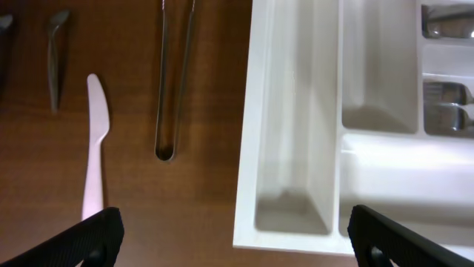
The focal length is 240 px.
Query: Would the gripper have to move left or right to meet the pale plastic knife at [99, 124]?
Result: Left
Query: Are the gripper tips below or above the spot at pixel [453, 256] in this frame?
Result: Above
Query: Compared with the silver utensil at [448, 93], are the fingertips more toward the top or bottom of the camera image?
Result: Bottom
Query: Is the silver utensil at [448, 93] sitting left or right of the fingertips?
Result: Right
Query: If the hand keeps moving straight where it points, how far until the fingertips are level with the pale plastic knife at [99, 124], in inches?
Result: 7.1 inches
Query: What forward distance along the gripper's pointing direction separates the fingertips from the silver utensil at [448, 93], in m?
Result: 0.197 metres
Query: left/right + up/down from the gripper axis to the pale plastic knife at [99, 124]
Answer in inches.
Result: 6.2 inches left, then 1.5 inches down
